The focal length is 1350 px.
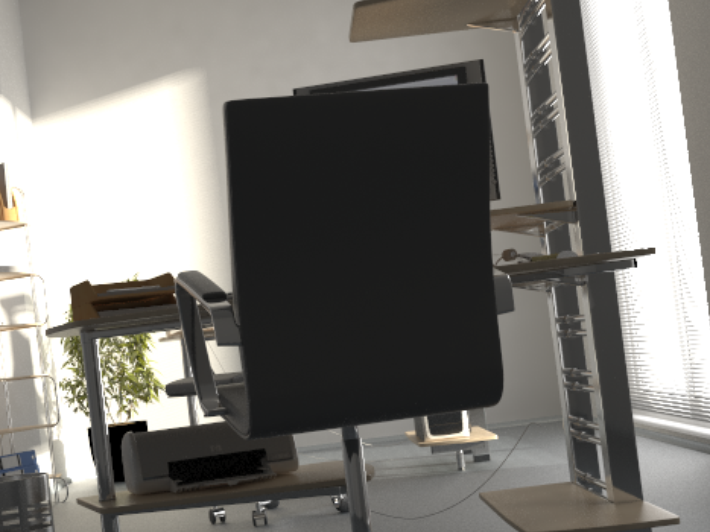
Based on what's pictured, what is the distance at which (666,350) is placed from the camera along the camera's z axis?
610 centimetres

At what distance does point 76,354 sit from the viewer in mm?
7302

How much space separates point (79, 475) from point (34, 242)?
140cm

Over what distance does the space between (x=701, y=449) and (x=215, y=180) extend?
3615 millimetres

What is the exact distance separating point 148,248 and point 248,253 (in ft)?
18.6

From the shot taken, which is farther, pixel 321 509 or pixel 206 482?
pixel 321 509

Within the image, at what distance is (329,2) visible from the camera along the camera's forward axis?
26.5 feet

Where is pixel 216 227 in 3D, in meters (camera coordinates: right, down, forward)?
(-0.82, -0.23, 7.97)

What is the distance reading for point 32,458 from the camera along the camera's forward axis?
21.0ft

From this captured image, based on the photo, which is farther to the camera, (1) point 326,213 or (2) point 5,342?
(2) point 5,342

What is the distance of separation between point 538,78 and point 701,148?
1473 millimetres

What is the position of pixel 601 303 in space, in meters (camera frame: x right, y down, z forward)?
(0.60, 0.09, 3.32)

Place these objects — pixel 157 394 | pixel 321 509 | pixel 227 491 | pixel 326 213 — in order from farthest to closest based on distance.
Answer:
1. pixel 157 394
2. pixel 321 509
3. pixel 227 491
4. pixel 326 213

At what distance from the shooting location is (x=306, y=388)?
2408 millimetres

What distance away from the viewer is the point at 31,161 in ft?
25.5

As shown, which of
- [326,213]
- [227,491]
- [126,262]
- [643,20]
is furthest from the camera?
[126,262]

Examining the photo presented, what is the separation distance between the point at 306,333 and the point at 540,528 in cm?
93

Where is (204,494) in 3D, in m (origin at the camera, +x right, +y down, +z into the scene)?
(-0.37, 0.56, 3.25)

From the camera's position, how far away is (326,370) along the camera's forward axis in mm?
2422

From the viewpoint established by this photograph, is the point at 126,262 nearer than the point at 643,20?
No

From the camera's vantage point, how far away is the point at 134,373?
7.47 m

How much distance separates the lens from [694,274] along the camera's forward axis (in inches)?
236

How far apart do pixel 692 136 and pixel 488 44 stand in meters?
3.08
